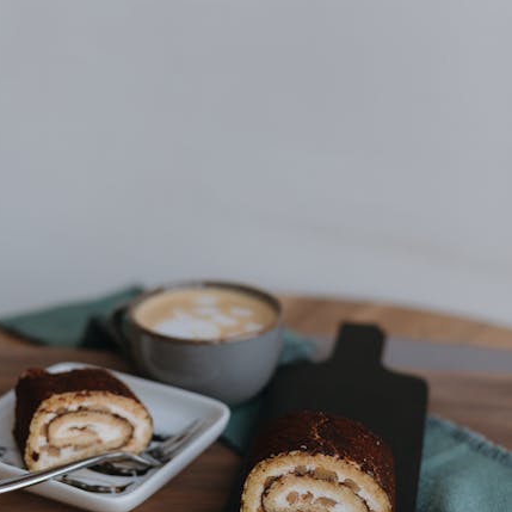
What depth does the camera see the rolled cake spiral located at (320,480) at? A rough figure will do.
91 centimetres.
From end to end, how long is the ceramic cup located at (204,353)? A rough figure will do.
11 centimetres.
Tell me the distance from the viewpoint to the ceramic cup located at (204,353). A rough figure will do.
105 centimetres.
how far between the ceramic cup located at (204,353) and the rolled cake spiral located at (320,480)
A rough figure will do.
16 centimetres.
